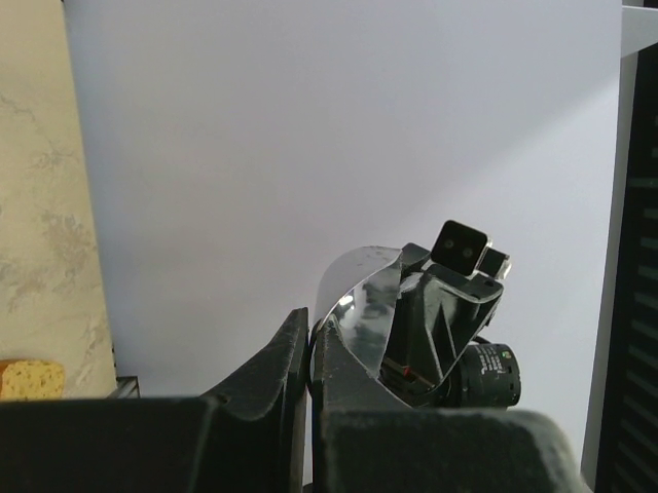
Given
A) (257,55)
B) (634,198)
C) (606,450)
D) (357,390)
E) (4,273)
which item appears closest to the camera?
(357,390)

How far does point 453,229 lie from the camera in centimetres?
35.8

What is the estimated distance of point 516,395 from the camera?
0.35 metres

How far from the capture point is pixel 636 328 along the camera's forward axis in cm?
212.0

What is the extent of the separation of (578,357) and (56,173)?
0.98 metres

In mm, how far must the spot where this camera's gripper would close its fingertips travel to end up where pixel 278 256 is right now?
611

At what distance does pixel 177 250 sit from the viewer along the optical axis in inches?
29.23

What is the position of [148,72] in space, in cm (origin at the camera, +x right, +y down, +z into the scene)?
(-32.2, -30.6, 68.3)

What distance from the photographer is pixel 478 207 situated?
28.98 inches

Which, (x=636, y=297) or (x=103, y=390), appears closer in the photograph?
(x=103, y=390)

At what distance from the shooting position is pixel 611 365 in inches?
90.10

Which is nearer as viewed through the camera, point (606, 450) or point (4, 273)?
point (4, 273)

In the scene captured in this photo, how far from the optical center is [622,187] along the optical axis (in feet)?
6.95

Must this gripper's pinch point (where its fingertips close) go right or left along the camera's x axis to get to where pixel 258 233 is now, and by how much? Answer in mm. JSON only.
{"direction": "left", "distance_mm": 134}

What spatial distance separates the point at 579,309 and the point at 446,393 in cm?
58.3

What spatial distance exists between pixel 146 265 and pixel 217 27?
0.44 m

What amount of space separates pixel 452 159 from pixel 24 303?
0.69 metres

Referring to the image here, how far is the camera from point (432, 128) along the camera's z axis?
27.90 inches

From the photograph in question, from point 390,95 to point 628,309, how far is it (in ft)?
7.17

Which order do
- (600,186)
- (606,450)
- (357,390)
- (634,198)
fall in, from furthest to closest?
(606,450), (634,198), (600,186), (357,390)

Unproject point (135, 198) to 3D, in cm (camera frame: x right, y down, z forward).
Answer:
(-36.3, -9.2, 72.1)

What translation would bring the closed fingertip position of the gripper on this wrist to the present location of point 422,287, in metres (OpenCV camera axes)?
(0.054, -0.005, 0.064)

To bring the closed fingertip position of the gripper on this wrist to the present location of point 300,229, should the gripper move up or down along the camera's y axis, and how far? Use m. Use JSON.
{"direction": "up", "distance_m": 0.062}

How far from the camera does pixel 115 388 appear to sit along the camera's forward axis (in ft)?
2.41

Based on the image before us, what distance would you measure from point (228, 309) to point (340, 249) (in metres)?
0.24

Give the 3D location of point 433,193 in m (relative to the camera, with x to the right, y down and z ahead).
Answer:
(0.178, -0.102, 0.730)

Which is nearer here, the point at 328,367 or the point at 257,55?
the point at 328,367
